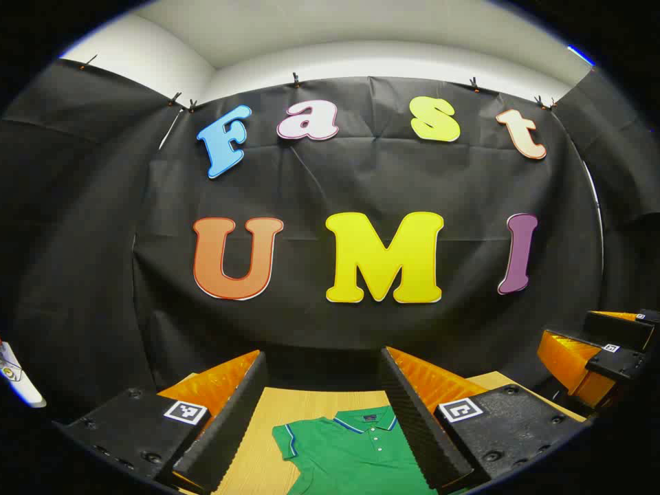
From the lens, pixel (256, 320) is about 57 cm away.
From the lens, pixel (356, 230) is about 59 cm away.
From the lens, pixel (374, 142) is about 65 cm away.
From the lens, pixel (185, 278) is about 58 cm away.
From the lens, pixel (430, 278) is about 59 cm away.
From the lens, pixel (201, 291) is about 58 cm away.
